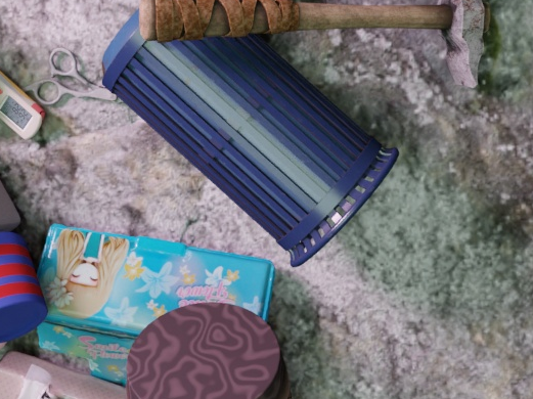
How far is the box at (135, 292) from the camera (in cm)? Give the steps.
Opposite edges: (38, 277), (268, 310)
Actual size ≈ 22.6 cm
Apparent size = sqrt((268 - 38)^2 + (310 - 277)^2) = 232 px
Focal length ≈ 940 px
Depth = focal length * actual size / apparent size = 940 * 22.6 / 232 = 91.6 cm
